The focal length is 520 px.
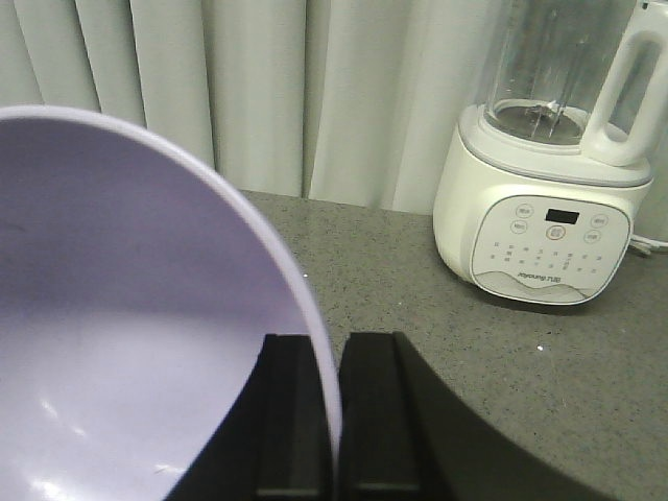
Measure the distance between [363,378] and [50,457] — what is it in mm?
116

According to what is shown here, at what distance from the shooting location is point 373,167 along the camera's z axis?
0.734 m

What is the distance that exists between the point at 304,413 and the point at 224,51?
670mm

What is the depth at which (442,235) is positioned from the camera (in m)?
0.623

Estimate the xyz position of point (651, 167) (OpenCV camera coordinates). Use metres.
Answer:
(0.324, -0.067, 0.530)

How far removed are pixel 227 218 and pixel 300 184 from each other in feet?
2.069

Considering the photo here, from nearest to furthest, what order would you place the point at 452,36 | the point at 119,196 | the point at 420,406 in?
the point at 420,406, the point at 119,196, the point at 452,36

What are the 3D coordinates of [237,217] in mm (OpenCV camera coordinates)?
(-24, -4, 130)

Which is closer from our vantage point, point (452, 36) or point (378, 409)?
point (378, 409)

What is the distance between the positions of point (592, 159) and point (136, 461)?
0.512 metres

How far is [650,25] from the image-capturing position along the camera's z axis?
1.538ft

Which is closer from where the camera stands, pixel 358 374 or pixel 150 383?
pixel 358 374

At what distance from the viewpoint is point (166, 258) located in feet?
0.499

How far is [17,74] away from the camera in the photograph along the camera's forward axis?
72.3 centimetres

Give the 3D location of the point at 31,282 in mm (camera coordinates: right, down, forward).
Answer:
(-91, 15, 159)

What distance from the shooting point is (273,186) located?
76.3 centimetres

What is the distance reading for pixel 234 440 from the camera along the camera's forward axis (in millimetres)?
79

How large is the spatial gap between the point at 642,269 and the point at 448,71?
36.2 cm

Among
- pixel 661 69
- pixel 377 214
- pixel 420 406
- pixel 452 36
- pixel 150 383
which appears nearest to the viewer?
pixel 420 406

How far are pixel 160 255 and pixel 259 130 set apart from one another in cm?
59.4

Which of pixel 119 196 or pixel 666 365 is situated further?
pixel 666 365

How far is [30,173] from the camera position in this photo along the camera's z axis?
5.19 inches

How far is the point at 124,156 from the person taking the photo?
124 millimetres
